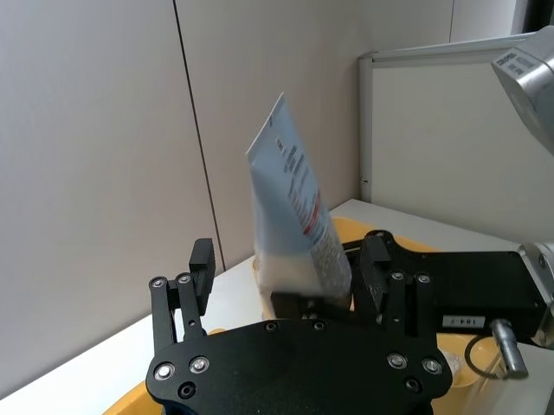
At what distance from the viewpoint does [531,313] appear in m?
0.163

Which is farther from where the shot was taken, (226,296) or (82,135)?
(226,296)

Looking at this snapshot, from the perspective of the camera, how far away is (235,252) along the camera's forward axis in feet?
2.343

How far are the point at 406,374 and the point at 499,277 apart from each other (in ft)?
0.328

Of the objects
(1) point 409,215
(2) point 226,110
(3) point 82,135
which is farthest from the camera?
(1) point 409,215

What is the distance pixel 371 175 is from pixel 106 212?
2.160ft

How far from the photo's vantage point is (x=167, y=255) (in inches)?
23.33

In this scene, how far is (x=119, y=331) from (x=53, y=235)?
0.660 feet

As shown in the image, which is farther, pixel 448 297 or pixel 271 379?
pixel 448 297

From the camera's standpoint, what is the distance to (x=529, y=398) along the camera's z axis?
40.9 centimetres

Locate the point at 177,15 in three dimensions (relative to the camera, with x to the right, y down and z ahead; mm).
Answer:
(-139, -274, 480)

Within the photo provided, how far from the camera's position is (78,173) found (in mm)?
448

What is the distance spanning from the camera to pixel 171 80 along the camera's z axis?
0.503 meters

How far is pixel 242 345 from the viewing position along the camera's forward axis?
0.414 ft

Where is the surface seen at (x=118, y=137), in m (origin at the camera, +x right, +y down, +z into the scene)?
(-0.221, -0.099, 0.475)

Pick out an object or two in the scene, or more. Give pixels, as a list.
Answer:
- tube (295, 216)

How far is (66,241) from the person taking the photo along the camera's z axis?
456 mm

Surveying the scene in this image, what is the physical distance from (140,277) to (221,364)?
19.34 inches
